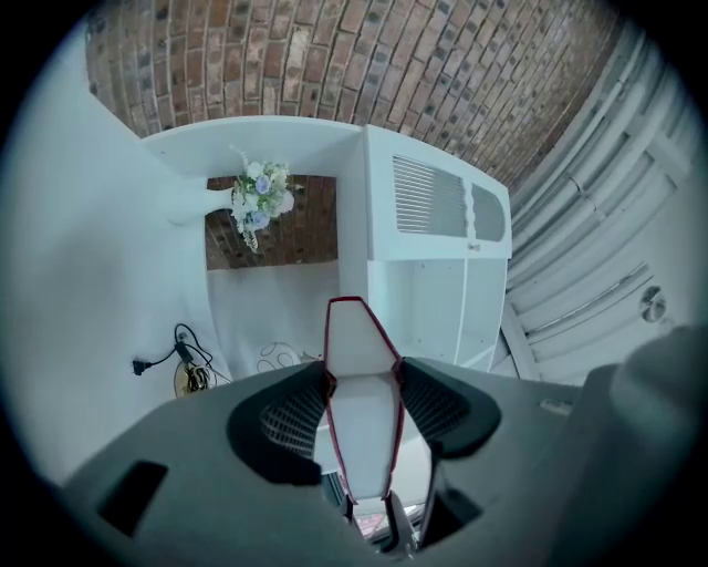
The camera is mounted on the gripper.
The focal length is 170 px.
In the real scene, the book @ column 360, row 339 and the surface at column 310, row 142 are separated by 0.43 metres, point to point.
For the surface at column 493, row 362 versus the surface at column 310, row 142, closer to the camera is the surface at column 310, row 142.
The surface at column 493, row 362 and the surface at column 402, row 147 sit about 1.59 metres from each other.
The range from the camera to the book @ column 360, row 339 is 0.11 metres.
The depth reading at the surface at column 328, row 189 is 0.66 metres.
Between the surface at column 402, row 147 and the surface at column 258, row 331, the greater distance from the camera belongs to the surface at column 258, row 331.
